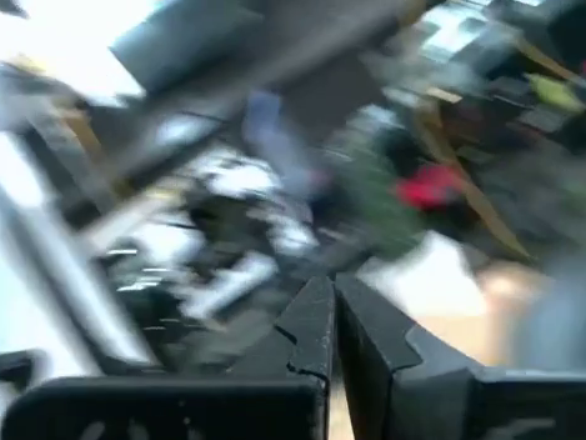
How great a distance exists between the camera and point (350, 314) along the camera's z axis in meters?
0.084

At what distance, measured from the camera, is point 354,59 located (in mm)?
2580

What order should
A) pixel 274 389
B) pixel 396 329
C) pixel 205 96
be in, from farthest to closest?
pixel 205 96 → pixel 396 329 → pixel 274 389

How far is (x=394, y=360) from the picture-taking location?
64 mm

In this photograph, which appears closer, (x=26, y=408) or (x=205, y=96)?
(x=26, y=408)

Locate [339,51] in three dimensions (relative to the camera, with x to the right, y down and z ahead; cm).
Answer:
(29.0, -105.3, 256.4)

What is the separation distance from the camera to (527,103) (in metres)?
2.546

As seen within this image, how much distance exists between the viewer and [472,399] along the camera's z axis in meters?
0.038

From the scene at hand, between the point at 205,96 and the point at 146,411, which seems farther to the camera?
the point at 205,96

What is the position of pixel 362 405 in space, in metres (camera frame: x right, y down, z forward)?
(0.013, 0.035, 0.076)

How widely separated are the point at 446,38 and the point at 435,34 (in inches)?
2.98

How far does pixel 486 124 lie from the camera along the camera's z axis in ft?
8.258

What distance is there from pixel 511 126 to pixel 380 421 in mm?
2851

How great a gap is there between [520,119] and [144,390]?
293.6cm

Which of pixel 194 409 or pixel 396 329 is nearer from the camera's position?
pixel 194 409

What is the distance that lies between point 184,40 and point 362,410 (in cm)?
261.5

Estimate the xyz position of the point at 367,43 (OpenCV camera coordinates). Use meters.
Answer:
(0.476, -1.122, 2.595)

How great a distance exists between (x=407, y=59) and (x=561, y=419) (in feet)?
9.368

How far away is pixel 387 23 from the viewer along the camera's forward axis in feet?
8.576

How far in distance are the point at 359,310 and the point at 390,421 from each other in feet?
0.081

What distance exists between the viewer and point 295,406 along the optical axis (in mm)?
36

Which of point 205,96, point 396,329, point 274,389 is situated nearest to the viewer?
point 274,389

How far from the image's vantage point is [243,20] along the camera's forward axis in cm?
249.6
